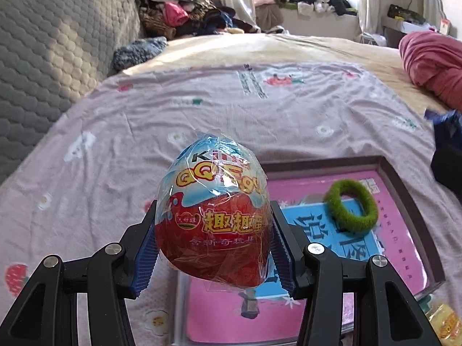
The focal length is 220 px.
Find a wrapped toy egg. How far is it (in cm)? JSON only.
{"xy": [213, 218], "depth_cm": 8.0}
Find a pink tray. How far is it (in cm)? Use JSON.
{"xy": [405, 200], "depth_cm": 22.3}
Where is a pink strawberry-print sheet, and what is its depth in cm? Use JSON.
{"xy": [147, 131], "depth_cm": 42.8}
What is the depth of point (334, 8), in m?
2.016
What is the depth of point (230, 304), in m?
0.183
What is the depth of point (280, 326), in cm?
15.7
